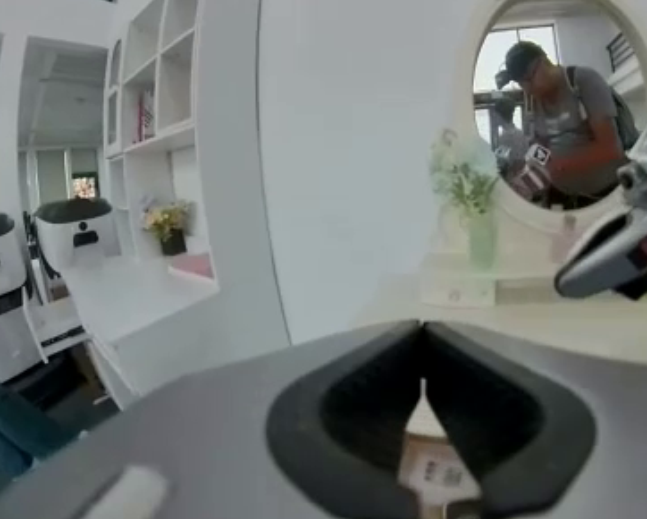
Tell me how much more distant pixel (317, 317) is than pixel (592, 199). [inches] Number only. 25.5
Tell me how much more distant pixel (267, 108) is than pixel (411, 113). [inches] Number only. 11.8
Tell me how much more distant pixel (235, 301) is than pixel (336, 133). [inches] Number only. 8.0
